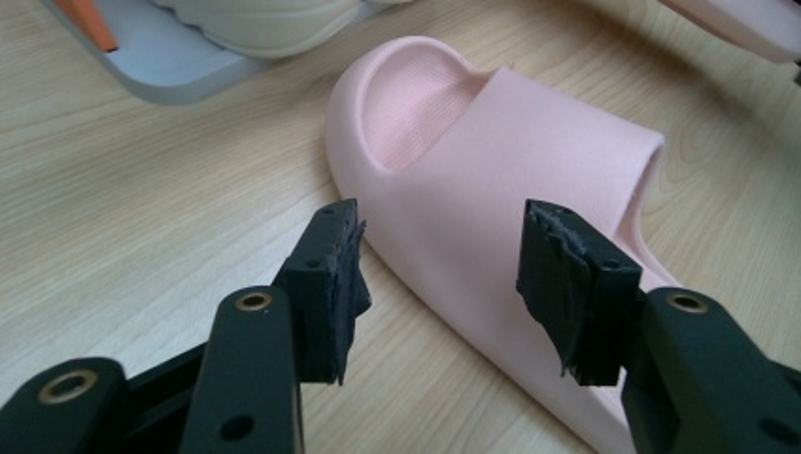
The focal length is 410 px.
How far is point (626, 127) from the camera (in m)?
0.153
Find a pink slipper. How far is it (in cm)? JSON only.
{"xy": [458, 140], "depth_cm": 16.0}
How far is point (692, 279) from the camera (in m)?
0.242
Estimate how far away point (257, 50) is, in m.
0.193
